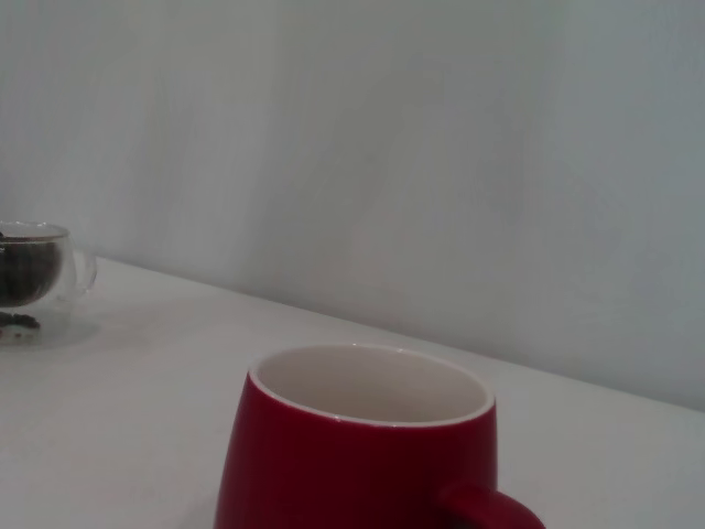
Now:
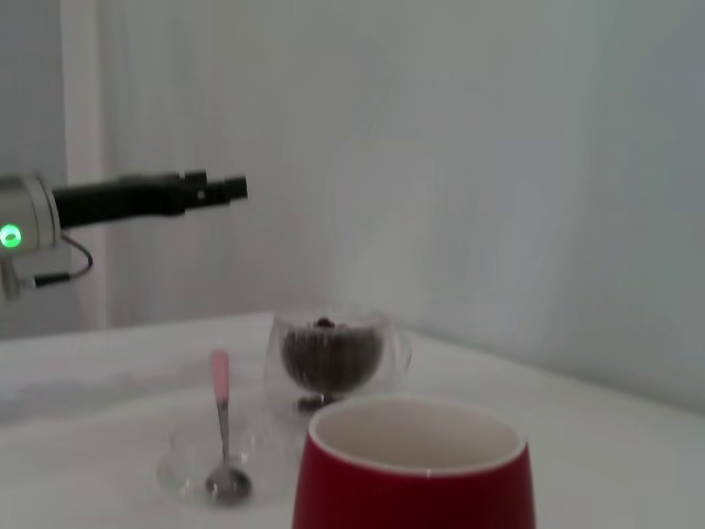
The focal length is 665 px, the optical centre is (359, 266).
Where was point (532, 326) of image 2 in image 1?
[225, 252]
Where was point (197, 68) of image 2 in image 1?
out of view
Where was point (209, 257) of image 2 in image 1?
out of view
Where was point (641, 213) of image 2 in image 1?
[318, 150]
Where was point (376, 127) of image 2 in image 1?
[70, 40]
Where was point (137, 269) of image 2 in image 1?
out of view
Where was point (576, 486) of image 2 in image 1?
[241, 379]
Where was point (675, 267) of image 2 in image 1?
[342, 199]
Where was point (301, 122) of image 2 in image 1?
out of view
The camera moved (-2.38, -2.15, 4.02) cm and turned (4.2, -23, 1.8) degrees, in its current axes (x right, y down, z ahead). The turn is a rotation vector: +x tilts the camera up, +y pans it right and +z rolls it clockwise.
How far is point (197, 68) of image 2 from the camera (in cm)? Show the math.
Match in image 1: out of view, so can't triangulate
Depth ≈ 100.6 cm
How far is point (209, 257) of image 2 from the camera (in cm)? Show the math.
Match in image 1: out of view, so can't triangulate
Depth ≈ 105.2 cm
